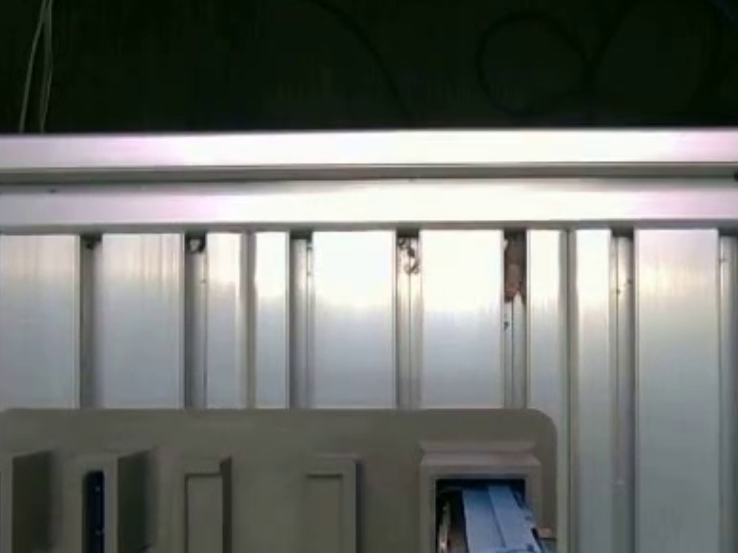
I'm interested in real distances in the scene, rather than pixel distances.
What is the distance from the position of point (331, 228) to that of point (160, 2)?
1.056 m

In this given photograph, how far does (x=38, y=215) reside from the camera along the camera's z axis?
30.3cm

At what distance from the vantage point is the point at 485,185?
286 millimetres

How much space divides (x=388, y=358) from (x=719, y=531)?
139 millimetres

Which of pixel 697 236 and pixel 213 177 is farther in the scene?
pixel 213 177

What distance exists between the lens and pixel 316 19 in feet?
3.888

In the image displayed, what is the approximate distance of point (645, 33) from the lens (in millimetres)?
1115

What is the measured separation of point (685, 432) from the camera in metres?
0.265

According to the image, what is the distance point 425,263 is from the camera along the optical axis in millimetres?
284

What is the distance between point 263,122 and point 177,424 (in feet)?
3.112

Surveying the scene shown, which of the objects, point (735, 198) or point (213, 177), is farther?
point (213, 177)

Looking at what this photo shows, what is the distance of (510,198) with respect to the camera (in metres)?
0.283

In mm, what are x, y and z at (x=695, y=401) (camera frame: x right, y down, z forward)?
(121, 46, 266)

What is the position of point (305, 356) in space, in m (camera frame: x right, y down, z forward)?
(-0.024, 0.030, 0.287)

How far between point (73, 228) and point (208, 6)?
3.273 feet

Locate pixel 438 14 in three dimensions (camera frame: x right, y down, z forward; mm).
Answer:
(106, -389, 1159)

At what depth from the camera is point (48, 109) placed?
4.038ft

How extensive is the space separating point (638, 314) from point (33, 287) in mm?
228

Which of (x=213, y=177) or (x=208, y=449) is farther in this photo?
(x=213, y=177)

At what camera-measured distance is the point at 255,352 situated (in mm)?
288

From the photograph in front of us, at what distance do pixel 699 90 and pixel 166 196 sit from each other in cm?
100.8
